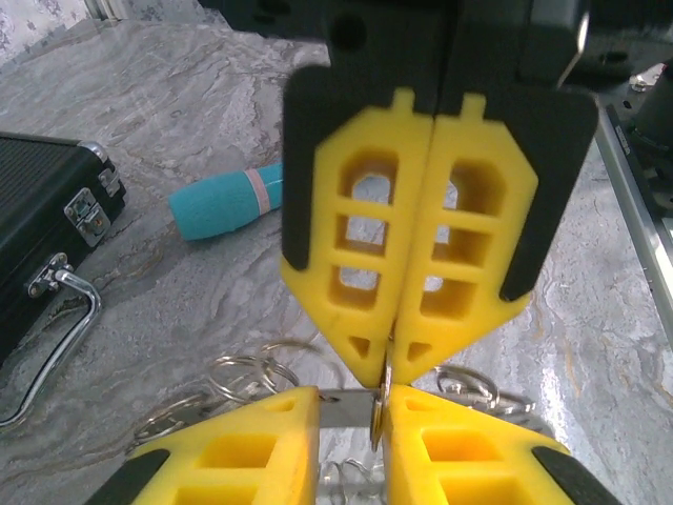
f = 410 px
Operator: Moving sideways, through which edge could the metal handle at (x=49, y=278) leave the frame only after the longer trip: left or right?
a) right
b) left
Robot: a) right
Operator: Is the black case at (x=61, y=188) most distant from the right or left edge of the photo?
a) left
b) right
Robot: b) right
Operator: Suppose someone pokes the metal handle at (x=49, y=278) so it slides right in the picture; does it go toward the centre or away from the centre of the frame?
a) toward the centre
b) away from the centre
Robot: a) toward the centre
